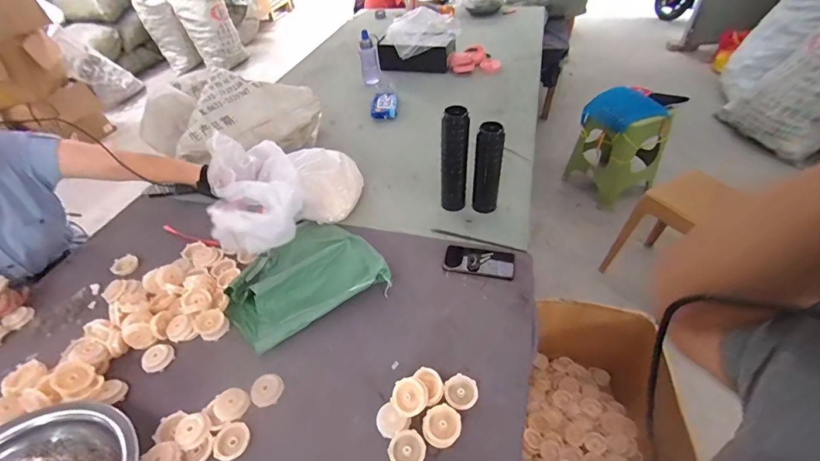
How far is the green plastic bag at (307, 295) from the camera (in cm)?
86.1
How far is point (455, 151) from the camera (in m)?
0.91
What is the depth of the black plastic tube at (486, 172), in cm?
94.0
